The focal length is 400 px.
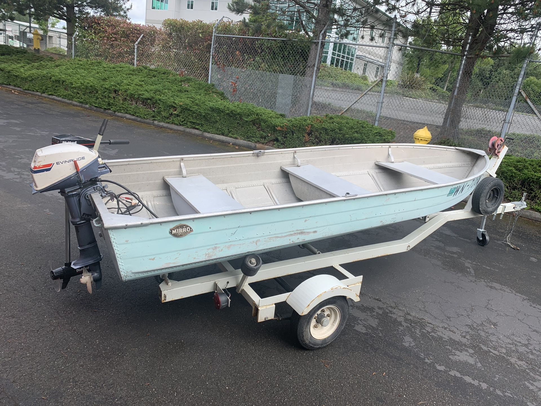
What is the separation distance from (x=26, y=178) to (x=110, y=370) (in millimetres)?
4633

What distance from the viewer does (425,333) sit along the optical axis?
360 centimetres

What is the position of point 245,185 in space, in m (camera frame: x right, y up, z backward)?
(-0.29, 0.20, -4.65)

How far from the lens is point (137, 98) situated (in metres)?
12.2

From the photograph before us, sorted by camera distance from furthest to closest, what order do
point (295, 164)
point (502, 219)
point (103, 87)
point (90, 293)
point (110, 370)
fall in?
point (103, 87) → point (502, 219) → point (295, 164) → point (90, 293) → point (110, 370)

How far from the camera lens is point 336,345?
10.9 ft

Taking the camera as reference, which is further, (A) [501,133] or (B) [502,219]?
(A) [501,133]

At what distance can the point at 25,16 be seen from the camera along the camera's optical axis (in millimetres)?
19875

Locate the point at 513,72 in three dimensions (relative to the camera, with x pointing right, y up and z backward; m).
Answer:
(6.03, 3.23, -9.84)

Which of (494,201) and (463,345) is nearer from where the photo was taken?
(463,345)

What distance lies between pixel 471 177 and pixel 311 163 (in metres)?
1.90

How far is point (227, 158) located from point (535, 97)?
7.81 meters

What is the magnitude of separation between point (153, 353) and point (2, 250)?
2334 mm

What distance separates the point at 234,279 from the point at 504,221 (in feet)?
18.5

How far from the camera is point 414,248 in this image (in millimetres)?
5414

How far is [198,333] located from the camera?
328cm

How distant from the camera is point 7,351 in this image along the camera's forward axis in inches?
112

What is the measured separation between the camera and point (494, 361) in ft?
11.0

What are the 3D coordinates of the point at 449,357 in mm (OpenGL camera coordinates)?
(1497, -1292, -3311)

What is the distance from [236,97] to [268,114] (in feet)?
8.87

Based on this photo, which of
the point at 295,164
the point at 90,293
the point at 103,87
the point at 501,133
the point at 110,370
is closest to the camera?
the point at 110,370

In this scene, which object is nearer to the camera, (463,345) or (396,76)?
(463,345)

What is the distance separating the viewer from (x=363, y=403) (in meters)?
2.76
